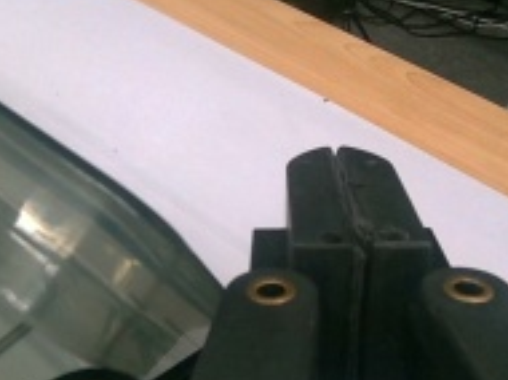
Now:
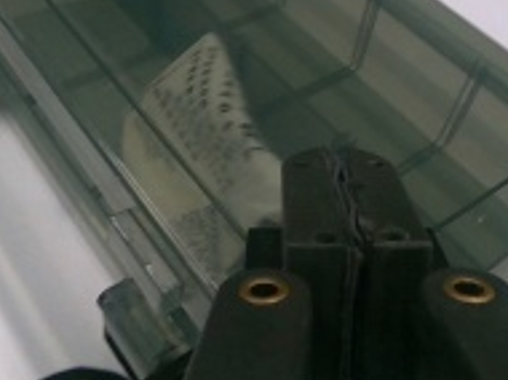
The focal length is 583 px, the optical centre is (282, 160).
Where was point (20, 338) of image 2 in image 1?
out of view
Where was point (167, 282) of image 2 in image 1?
out of view
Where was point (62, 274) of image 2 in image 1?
out of view
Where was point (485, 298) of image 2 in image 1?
on the gripper
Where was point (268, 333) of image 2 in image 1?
on the gripper
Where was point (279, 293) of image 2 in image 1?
on the gripper
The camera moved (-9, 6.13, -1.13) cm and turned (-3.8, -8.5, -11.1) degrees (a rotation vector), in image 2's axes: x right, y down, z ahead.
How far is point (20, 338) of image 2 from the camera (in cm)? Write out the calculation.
Same point in image 1: out of view, so can't triangulate
Depth by eye ~ 15.3 cm
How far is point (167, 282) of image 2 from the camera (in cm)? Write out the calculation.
Same point in image 1: out of view, so can't triangulate
Depth by eye ~ 9.8 cm
